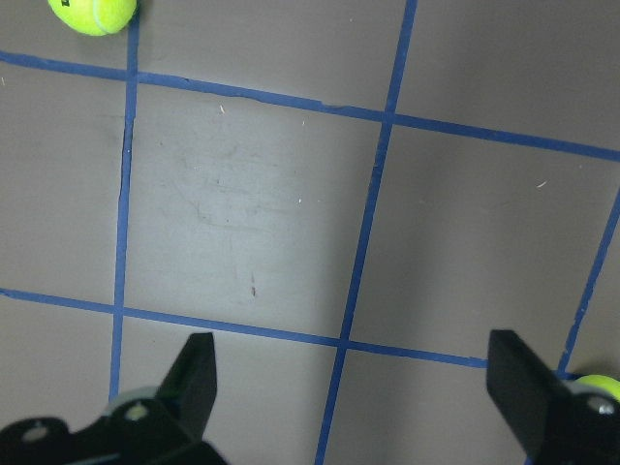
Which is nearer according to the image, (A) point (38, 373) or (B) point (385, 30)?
(B) point (385, 30)

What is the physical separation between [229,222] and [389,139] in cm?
17.6

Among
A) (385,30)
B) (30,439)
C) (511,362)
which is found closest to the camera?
(30,439)

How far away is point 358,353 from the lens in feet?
1.603

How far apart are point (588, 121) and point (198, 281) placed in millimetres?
410

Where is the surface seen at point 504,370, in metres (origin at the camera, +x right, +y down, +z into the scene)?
(0.054, 0.040, 0.131)

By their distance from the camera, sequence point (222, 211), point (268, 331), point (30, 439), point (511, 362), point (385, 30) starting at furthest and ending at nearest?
point (268, 331), point (222, 211), point (385, 30), point (511, 362), point (30, 439)

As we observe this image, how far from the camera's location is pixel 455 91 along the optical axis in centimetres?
41.7

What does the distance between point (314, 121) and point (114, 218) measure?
21.9 cm

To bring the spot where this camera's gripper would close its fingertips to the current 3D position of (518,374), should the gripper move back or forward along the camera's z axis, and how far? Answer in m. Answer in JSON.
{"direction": "back", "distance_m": 0.038}

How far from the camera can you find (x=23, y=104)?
42.1 cm

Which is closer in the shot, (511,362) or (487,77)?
(511,362)

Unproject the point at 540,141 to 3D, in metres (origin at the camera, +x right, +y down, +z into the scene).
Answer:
(0.210, -0.084, 0.429)

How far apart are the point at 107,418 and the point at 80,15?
35.4 cm

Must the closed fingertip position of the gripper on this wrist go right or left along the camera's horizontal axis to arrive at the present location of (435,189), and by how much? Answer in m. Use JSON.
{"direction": "right", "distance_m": 0.103}

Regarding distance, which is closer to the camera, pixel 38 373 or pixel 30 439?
pixel 30 439

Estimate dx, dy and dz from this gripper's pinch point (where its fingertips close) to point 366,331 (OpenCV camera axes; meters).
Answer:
(0.040, 0.069, 0.323)

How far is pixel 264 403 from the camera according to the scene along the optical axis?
0.506 metres

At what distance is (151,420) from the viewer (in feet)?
0.314

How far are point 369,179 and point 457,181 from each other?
8.5 cm

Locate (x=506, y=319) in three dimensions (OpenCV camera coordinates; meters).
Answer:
(0.198, 0.093, 0.477)

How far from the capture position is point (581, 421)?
93 millimetres

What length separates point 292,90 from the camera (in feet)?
1.370

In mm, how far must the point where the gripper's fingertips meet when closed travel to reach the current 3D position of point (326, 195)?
293

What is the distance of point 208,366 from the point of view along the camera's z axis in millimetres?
136

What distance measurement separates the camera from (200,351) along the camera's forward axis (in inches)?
5.09

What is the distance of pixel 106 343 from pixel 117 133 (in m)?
0.225
